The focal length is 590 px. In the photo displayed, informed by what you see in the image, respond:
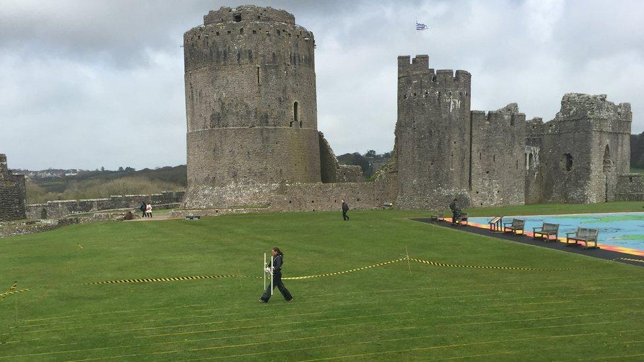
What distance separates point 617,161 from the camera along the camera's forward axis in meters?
50.1

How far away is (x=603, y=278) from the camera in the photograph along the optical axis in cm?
1633

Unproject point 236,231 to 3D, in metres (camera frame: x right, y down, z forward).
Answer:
(-4.20, 2.50, 29.12)

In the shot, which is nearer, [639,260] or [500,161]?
[639,260]

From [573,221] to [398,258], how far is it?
1568 centimetres

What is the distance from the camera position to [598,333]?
11289mm

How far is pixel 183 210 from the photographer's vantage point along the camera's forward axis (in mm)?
40406

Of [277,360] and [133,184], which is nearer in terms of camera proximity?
[277,360]

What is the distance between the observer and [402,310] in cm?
1341

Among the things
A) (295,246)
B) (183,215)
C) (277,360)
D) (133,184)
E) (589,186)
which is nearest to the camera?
(277,360)

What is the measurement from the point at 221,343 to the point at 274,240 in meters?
14.3

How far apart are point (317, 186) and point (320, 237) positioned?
15951 millimetres

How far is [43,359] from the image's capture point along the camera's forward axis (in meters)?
10.7

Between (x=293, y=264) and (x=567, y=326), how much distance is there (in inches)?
386

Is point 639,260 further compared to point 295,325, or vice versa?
point 639,260

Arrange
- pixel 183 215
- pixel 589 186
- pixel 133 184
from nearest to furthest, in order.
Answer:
1. pixel 183 215
2. pixel 589 186
3. pixel 133 184

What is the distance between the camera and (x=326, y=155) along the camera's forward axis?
50.2m

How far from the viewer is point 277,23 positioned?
44.9 m

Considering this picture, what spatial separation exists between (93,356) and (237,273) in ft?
24.2

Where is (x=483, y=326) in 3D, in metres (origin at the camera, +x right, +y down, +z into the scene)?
(3.28, 2.95, 12.04)

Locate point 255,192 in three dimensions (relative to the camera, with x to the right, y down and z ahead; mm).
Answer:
(-4938, 884, 44125)

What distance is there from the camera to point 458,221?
31031 millimetres

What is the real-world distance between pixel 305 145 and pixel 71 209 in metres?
19.3
